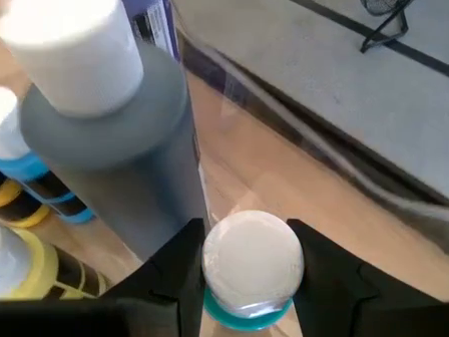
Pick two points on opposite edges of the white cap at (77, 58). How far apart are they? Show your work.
Physical size ≈ 2.7 cm
Endpoints: (15, 58), (139, 58)
Size in pixels = 139 − 15 = 124 px
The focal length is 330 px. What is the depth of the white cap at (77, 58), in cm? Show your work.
Depth = focal length × physical size / size in pixels = 330 × 2.7 / 124 = 7.2 cm
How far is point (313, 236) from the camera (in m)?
0.090
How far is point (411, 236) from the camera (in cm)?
20.8
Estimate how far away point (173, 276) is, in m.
0.067
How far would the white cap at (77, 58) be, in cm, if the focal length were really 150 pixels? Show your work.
Depth = focal length × physical size / size in pixels = 150 × 2.7 / 124 = 3.3 cm
